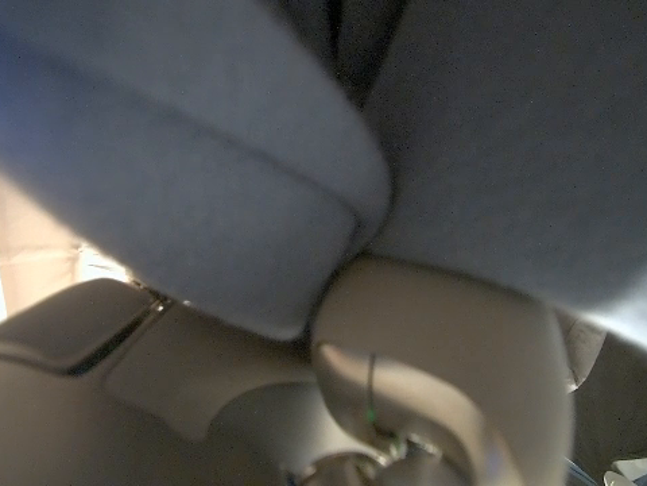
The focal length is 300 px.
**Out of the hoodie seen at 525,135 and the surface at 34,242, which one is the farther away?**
My answer is the surface at 34,242.

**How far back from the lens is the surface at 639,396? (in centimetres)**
Roughly 172.7 cm from the viewpoint.

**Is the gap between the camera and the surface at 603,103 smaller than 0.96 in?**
No.

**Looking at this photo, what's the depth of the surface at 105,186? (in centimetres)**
I'd say 4.6 cm.

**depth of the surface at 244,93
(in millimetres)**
Looks like 46 mm.

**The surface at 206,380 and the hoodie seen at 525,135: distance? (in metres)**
I'd say 0.068 m.

